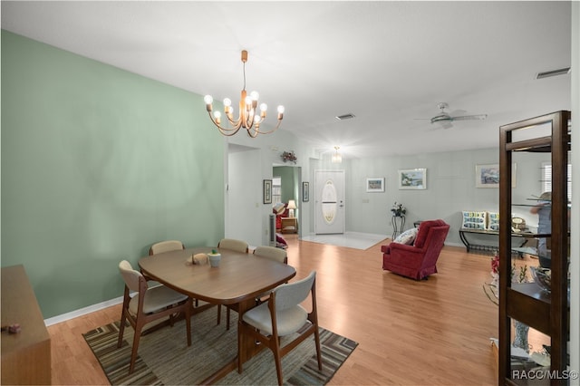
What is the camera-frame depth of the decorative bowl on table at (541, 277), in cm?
154.8
